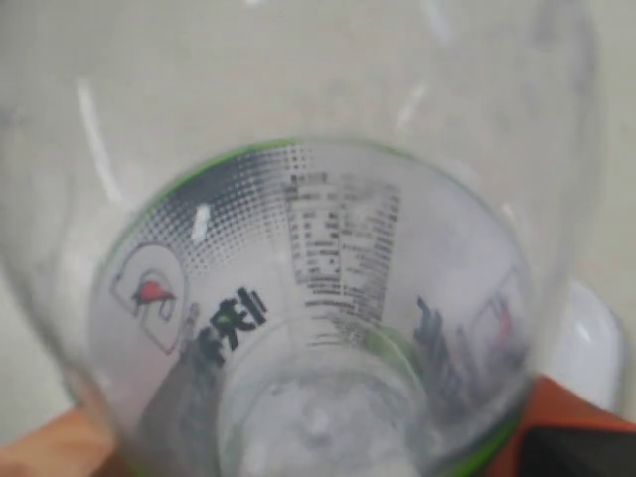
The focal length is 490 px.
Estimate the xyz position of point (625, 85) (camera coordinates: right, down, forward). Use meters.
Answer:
(0.253, -0.108, 0.405)

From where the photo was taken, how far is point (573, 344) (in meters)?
0.297

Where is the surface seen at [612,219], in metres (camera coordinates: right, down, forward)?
(0.205, 0.001, 0.342)

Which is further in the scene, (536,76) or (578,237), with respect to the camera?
(536,76)

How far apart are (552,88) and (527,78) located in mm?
21

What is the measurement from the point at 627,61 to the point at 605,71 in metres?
0.023

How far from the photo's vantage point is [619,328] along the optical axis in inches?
11.78

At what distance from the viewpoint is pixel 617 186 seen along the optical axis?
356 mm

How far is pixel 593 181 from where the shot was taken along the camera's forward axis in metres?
0.360

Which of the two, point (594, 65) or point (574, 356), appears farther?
point (594, 65)

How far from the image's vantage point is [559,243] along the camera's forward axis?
33.7 centimetres

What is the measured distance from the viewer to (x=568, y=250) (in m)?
0.334

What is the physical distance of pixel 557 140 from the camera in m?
0.379

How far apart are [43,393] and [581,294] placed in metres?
0.359

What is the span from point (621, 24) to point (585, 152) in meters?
0.159

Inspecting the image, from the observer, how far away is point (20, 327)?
1.197 ft

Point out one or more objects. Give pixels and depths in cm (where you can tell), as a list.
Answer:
- tray (586,339): 29.7 cm
- clear bottle (318,258)

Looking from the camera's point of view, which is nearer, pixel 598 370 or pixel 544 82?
pixel 598 370
